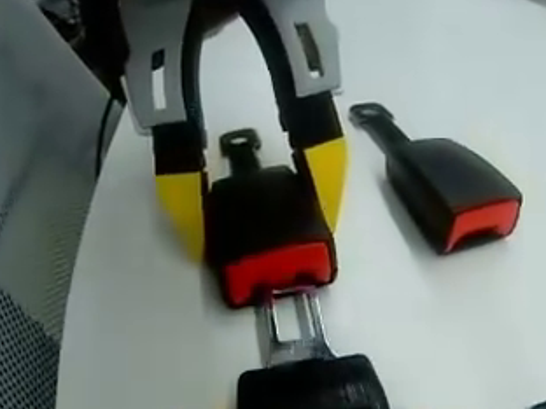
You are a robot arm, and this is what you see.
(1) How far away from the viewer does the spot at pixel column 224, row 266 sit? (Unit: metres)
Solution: ~0.147 m
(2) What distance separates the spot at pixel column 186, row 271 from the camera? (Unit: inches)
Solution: ~7.2 in
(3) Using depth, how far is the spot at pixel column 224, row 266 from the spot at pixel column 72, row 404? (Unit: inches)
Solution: ~3.7 in
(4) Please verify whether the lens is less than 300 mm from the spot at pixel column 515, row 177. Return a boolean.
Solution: true
